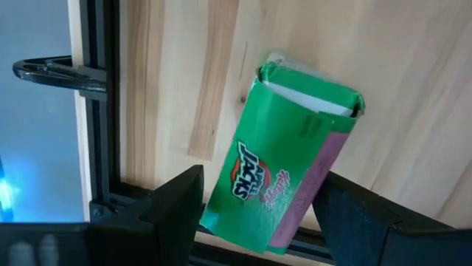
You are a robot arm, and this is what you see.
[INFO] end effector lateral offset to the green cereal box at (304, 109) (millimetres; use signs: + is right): 11
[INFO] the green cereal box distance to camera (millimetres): 74
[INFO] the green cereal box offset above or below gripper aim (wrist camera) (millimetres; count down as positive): -37
